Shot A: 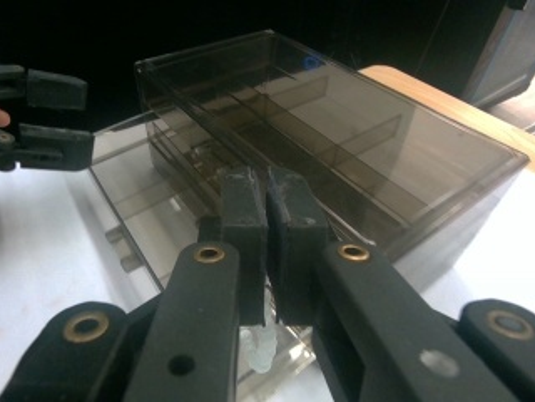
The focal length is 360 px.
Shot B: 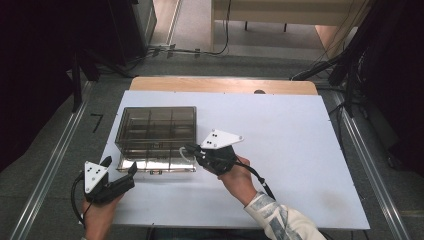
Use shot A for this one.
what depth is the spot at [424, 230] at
Around 166 mm
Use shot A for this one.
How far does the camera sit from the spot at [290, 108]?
Around 292 mm
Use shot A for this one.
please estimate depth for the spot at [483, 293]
Around 271 mm
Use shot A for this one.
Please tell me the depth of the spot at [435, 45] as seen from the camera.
Around 1300 mm
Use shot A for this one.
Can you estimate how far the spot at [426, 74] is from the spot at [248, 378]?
Around 1423 mm
